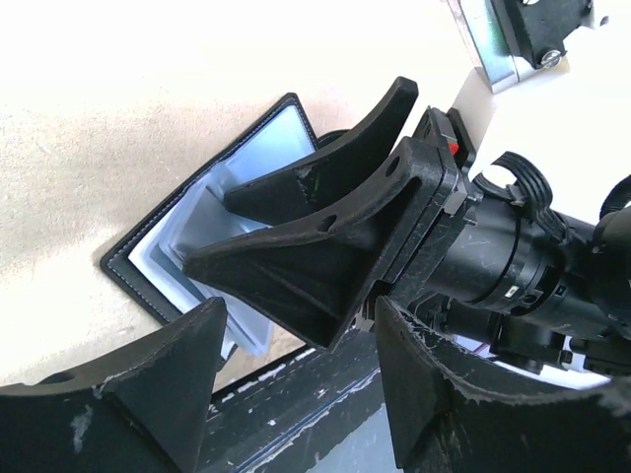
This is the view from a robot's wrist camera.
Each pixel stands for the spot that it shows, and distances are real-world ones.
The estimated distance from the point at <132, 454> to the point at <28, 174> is fourteen centimetres.
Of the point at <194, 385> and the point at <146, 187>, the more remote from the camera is the point at <146, 187>.
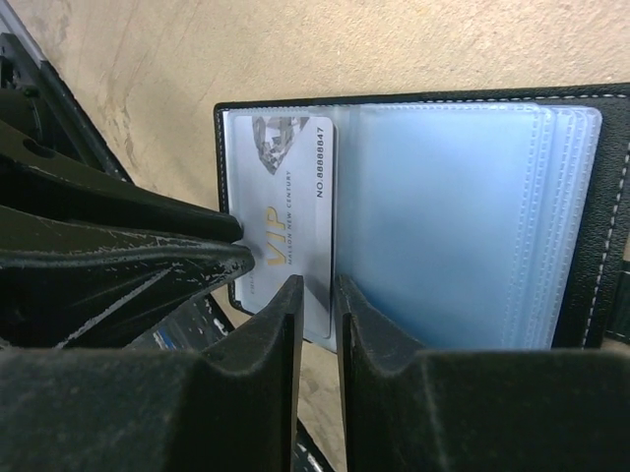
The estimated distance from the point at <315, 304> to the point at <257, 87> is ten centimetres.
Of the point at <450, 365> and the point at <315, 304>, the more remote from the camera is the point at <315, 304>.
